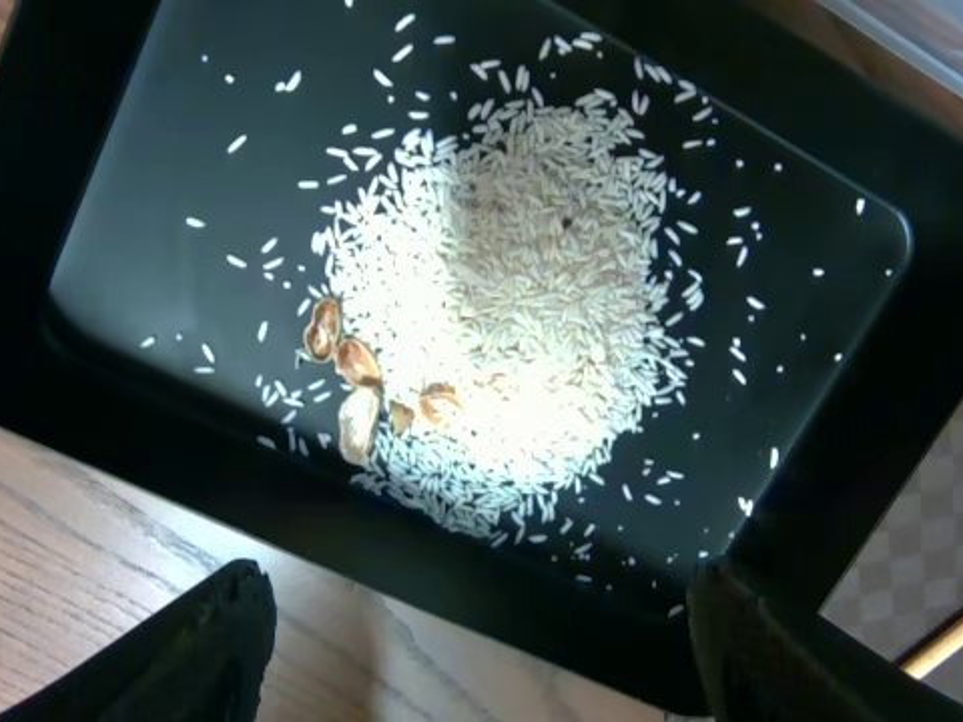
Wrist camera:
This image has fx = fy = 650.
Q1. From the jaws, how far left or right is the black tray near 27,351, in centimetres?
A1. 13.9 left

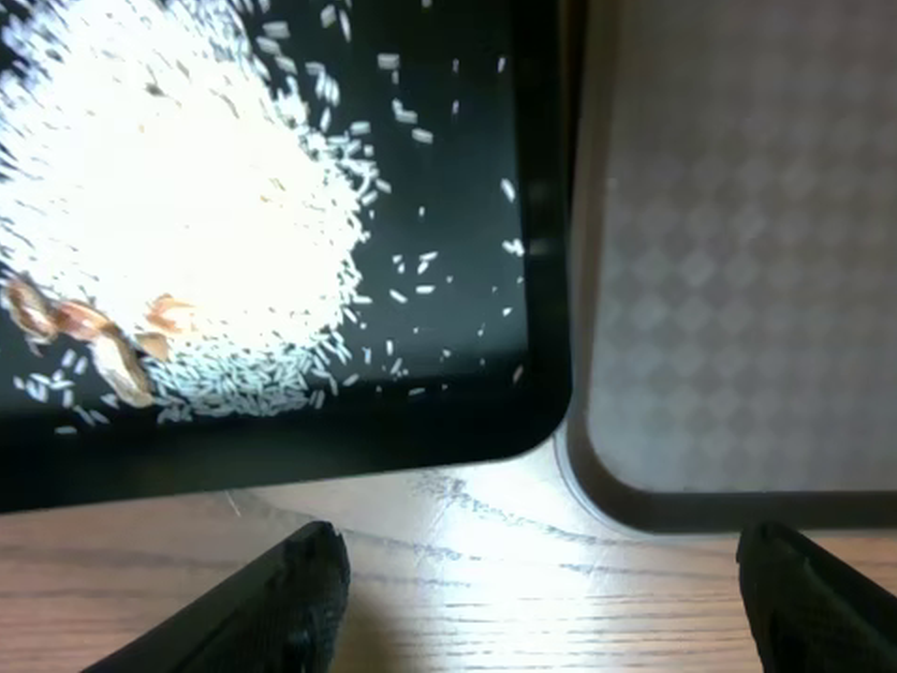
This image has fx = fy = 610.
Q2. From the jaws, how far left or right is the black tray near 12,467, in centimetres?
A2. 17.4 left

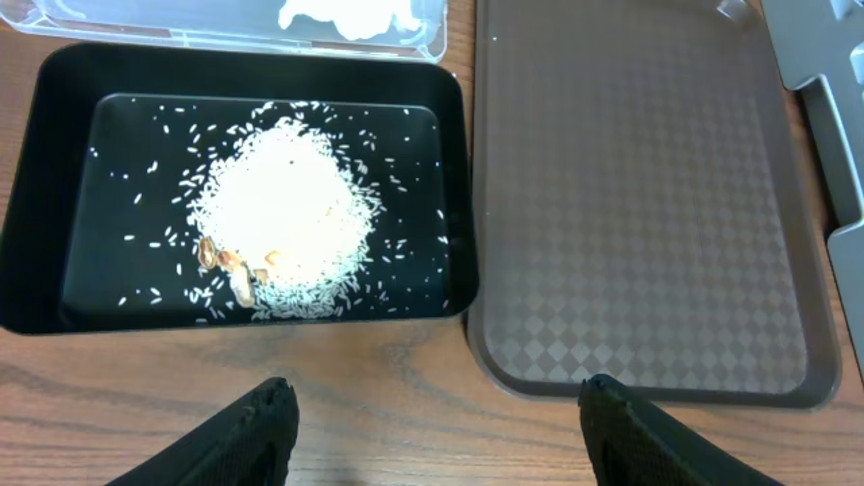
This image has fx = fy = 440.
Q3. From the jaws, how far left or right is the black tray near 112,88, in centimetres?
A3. 23.1 left

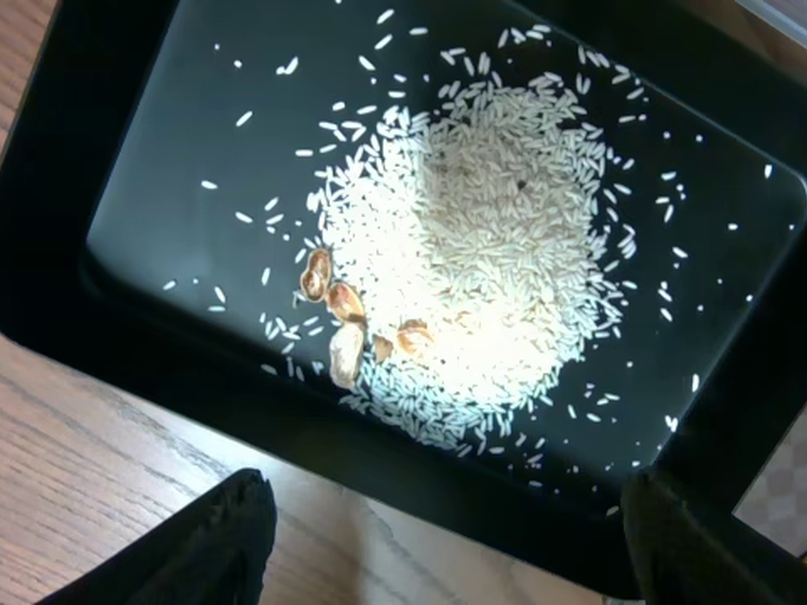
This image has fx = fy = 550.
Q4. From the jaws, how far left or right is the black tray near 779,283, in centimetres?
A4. 13.6 right

